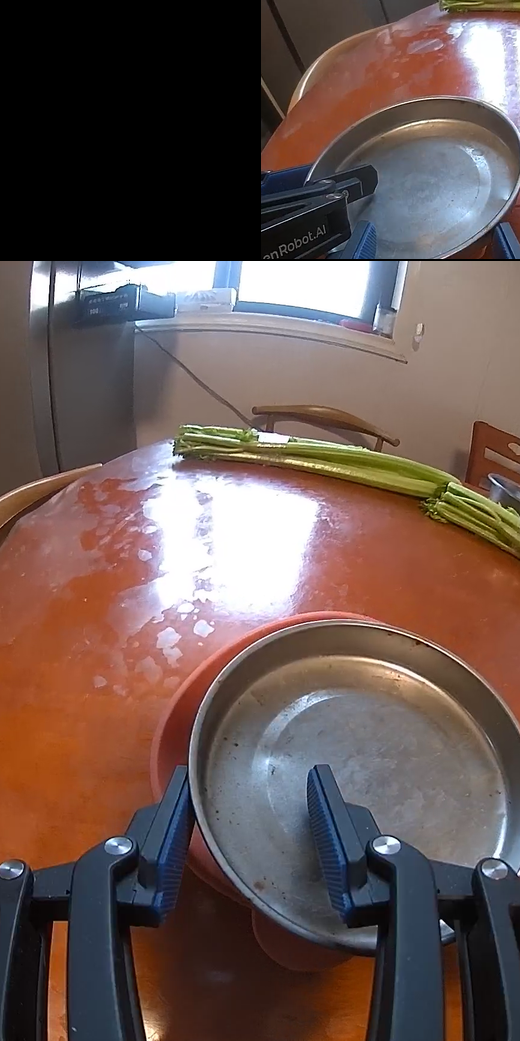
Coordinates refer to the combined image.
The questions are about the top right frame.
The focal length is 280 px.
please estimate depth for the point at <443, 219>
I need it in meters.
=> About 0.147 meters from the camera.
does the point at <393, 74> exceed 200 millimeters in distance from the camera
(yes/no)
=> Yes
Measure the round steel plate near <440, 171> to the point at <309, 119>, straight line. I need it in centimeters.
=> They're about 24.7 centimeters apart.
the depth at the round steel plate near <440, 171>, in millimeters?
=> It's 177 millimeters away.
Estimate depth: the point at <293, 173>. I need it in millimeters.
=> Its depth is about 180 millimeters.
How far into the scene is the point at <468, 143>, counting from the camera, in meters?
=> 0.186 meters or so.
